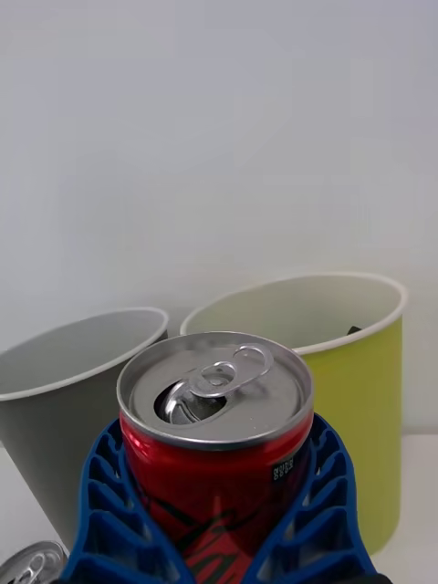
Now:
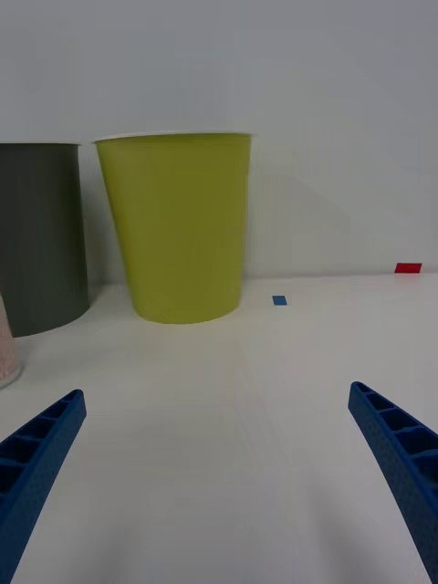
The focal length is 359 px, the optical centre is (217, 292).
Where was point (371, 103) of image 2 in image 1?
out of view
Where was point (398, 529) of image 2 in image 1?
out of view
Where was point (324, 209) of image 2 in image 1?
out of view
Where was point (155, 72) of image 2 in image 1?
[246, 200]
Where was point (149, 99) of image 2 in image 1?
[241, 231]
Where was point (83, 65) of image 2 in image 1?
[160, 207]
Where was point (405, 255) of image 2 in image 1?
out of view
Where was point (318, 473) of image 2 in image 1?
out of view
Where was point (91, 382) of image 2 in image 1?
out of view
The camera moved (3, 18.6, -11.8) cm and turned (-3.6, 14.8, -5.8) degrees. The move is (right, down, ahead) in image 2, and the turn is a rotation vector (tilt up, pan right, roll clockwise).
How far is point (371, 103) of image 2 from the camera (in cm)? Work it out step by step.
Match in image 1: out of view, so can't triangulate
Estimated depth ≈ 52.3 cm
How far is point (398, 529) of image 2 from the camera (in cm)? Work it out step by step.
Match in image 1: out of view, so can't triangulate
Estimated depth ≈ 20.2 cm
